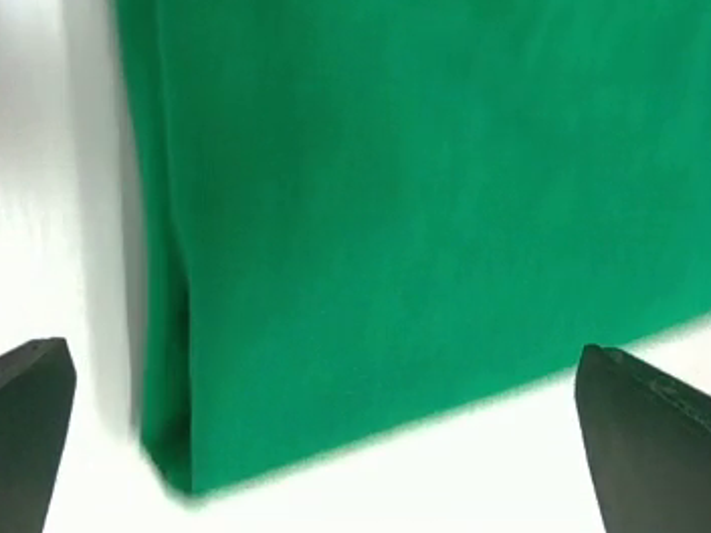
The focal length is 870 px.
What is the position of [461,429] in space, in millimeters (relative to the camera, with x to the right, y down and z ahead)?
(33, 51, 275)

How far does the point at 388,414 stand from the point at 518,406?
2.88 inches

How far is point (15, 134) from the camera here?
163 millimetres

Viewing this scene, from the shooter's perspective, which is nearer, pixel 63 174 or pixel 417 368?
pixel 63 174

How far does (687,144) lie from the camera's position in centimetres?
24.3

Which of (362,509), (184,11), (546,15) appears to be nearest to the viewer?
(184,11)

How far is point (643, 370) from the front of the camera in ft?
0.415

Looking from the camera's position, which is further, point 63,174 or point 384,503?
point 384,503

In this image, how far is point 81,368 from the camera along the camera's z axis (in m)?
0.192

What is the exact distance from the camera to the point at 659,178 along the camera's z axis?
0.242 metres

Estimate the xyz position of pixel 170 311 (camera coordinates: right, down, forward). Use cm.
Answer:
(-4.0, 1.0, 18.8)

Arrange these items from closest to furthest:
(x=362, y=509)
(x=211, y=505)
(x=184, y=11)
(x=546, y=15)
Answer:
(x=184, y=11)
(x=546, y=15)
(x=211, y=505)
(x=362, y=509)

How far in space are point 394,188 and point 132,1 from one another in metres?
0.070

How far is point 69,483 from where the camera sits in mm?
204

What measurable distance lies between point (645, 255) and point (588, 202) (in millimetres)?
34

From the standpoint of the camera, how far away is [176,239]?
18.0 cm

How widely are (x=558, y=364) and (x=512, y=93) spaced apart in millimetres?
89

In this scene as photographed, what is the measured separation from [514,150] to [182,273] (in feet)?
0.279

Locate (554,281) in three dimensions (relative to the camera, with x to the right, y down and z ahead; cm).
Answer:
(5.4, 0.4, 23.7)

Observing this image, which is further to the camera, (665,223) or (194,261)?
(665,223)

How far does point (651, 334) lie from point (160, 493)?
15.8 centimetres

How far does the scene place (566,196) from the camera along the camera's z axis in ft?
0.743

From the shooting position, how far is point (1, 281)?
173mm
